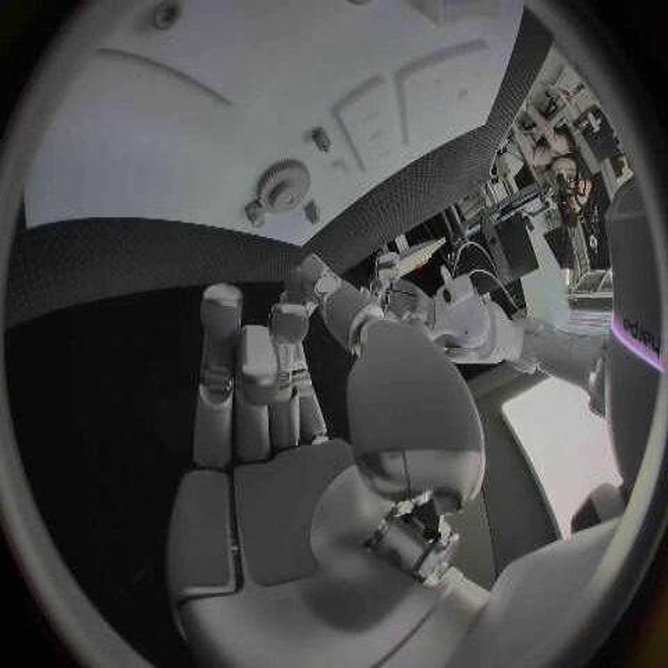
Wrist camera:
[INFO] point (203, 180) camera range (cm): 12
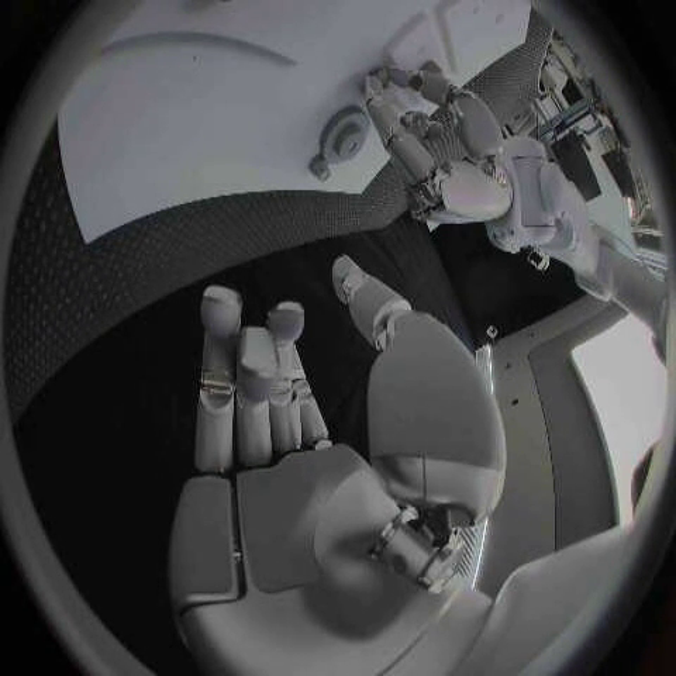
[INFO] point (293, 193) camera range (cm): 21
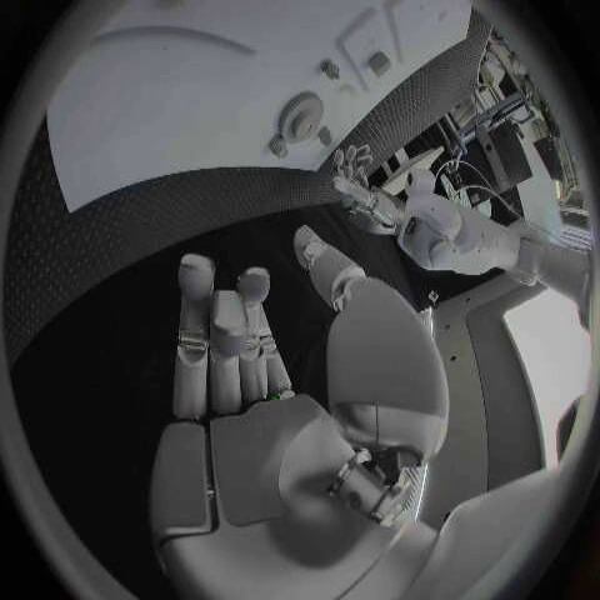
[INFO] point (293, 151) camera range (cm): 22
